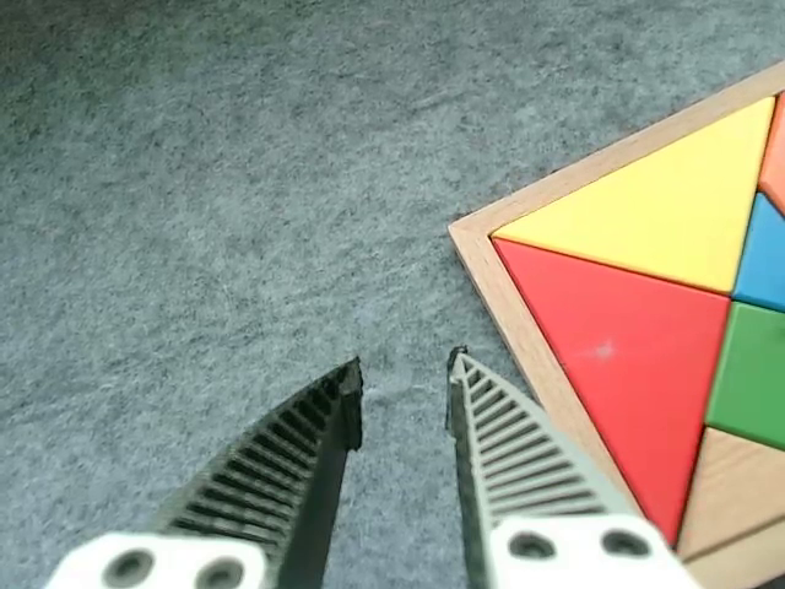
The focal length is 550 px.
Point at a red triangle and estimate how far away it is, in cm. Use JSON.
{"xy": [635, 338], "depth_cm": 15.4}
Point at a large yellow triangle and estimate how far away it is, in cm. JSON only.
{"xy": [669, 215], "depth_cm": 16.4}
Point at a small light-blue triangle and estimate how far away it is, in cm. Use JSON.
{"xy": [762, 269], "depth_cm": 15.2}
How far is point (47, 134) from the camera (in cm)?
26.4
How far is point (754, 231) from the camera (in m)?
0.16
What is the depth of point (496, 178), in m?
0.19
